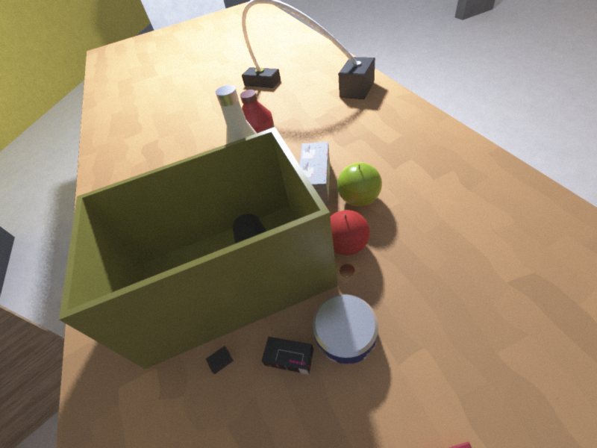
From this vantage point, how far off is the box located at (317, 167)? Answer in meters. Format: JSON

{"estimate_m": 0.589}

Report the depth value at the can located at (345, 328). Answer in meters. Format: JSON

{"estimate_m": 0.406}

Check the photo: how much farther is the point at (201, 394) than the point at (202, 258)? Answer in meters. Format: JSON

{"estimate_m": 0.072}

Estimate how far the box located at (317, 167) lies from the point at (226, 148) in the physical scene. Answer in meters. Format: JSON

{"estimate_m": 0.185}

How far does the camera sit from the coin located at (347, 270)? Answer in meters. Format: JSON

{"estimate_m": 0.499}

